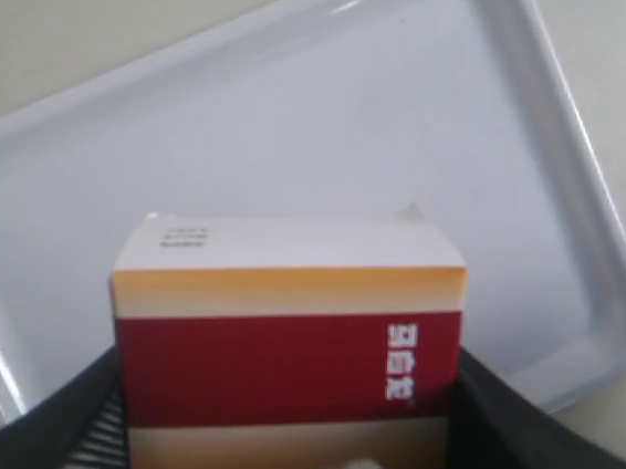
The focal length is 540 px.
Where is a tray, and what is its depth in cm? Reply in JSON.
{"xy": [360, 100], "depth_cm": 22.3}
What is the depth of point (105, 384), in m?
0.089
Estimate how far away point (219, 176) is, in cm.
21.9
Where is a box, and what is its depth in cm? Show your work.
Pixel: (288, 346)
Edges: (121, 363), (456, 365)
Span in pixels = sqrt((456 - 121)^2 + (365 - 363)^2) = 335 px
Physical span: about 5.7 cm
Distance from the camera = focal length * physical span / span in pixels = 540 * 5.7 / 335 = 9.2 cm
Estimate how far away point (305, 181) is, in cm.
22.2
